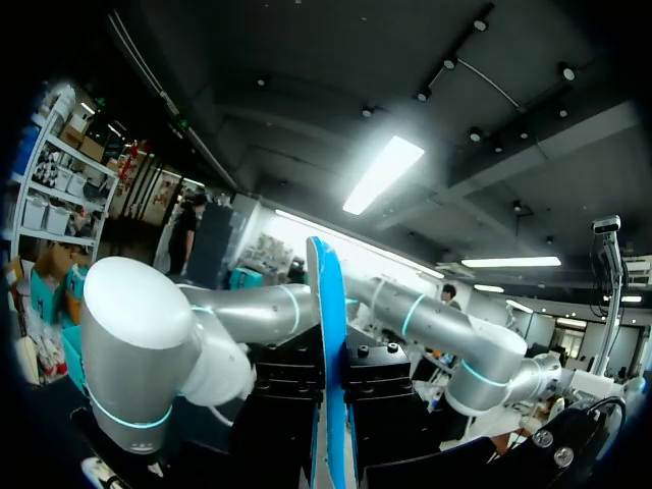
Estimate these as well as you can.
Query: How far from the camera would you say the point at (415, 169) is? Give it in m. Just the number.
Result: 2.45
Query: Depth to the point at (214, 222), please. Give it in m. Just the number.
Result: 1.65
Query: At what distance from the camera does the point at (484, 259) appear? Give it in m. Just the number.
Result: 3.39
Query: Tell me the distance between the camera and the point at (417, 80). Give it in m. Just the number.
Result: 1.28
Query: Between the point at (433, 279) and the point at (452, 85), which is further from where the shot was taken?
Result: point at (433, 279)
